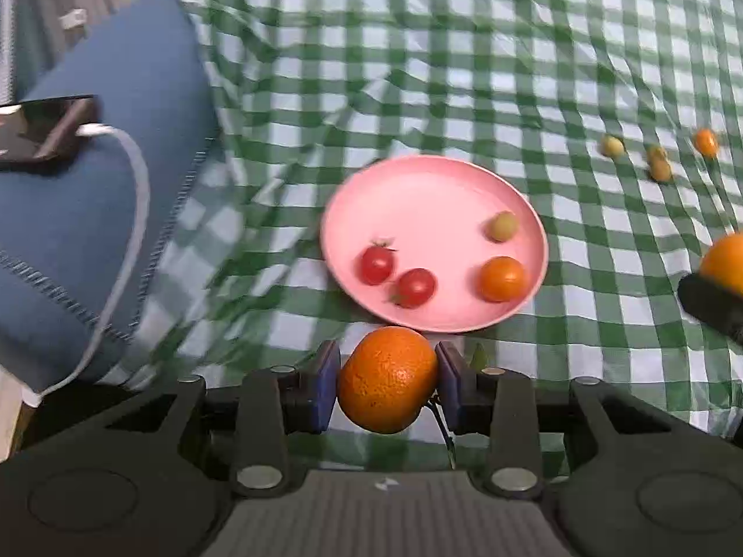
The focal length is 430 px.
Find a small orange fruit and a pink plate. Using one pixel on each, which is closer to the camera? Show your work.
Small orange fruit: at (389, 376), depth ~ 12.1 cm
Pink plate: at (428, 205), depth ~ 42.8 cm
Compare the depths: 12.1 < 42.8
Answer: small orange fruit
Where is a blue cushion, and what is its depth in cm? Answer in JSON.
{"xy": [30, 252], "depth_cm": 20.7}
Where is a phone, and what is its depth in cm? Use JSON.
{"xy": [27, 134], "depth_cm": 23.6}
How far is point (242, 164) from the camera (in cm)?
40.4
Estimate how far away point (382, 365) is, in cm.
12.4
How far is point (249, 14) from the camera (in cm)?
49.4
